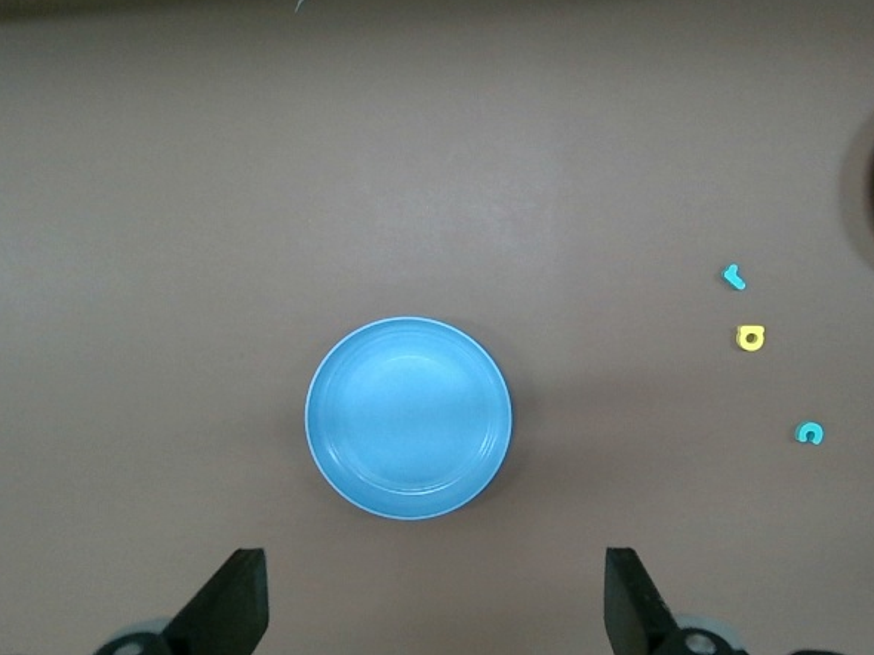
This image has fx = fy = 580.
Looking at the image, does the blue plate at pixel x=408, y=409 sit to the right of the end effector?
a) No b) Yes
a
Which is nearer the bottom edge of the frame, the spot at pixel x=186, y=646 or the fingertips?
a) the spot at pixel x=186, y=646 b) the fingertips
a
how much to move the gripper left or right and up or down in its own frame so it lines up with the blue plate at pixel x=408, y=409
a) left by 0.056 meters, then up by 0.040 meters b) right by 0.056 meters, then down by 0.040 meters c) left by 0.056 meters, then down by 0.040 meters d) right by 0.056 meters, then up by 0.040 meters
c
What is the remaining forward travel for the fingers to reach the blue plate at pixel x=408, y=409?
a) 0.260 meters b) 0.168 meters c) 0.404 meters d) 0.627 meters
c
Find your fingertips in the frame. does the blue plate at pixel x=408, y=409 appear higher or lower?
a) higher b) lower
a
